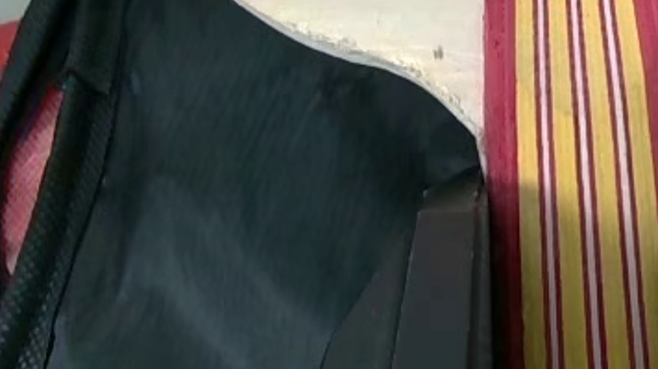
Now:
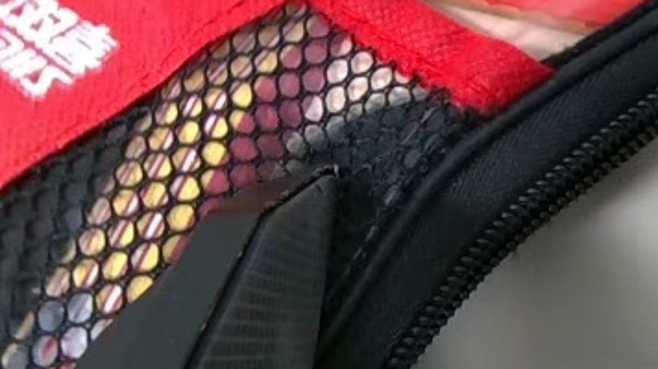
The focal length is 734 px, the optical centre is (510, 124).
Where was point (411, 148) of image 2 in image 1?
moved
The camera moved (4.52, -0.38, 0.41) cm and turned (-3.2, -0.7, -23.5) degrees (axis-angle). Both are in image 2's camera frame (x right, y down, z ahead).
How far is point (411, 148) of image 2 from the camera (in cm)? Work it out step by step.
Match in image 1: it moved, so can't triangulate
Depth ≈ 9.5 cm
